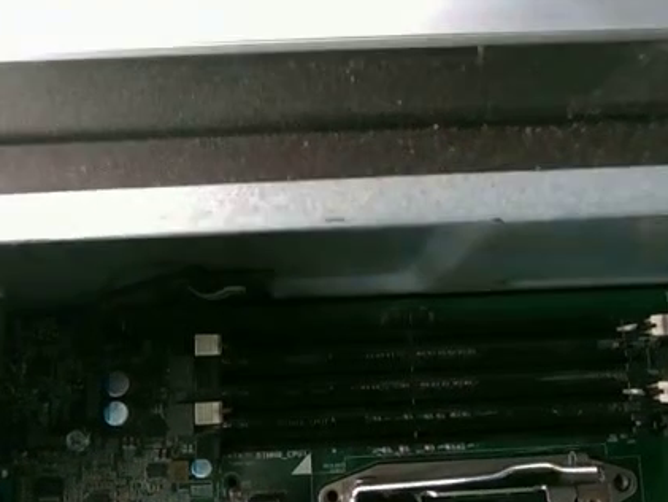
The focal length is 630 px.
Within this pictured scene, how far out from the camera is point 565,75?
0.064 metres

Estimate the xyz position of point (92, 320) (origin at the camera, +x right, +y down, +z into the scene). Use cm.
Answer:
(-8.0, 2.3, 21.0)

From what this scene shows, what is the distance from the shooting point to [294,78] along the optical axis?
0.064 meters

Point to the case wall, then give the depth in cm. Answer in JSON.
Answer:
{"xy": [351, 200], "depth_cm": 6.3}

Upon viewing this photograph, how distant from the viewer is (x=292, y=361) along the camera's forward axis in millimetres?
205

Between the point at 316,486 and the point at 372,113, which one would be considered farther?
the point at 316,486

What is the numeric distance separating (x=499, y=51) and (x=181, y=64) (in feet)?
0.106

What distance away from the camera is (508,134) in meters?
0.064

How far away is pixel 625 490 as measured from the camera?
0.197 metres

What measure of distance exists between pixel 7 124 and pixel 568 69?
57mm

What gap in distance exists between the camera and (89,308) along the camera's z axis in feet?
0.677

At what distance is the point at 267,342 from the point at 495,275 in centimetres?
7.7

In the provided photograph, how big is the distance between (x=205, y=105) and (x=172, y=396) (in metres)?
0.159

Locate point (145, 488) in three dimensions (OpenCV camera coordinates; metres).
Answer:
(-0.061, 0.076, 0.200)

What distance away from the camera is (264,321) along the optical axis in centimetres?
20.9

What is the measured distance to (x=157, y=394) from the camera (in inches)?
8.07

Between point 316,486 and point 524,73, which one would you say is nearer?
point 524,73

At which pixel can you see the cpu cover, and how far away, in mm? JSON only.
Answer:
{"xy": [478, 480], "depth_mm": 196}

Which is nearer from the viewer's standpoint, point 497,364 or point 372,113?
point 372,113
